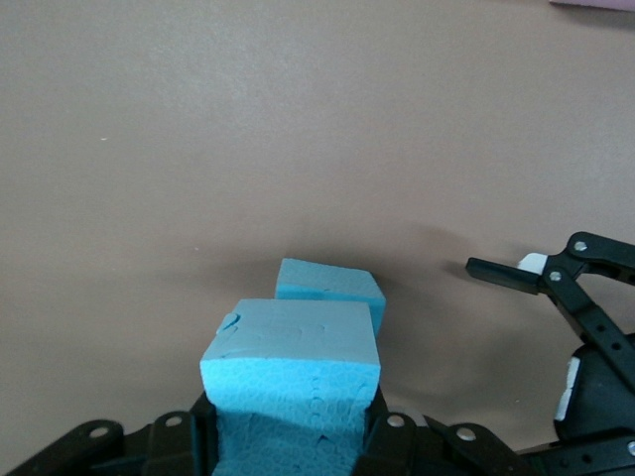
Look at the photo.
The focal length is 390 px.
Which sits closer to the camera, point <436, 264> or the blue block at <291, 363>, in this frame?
blue block at <291, 363>
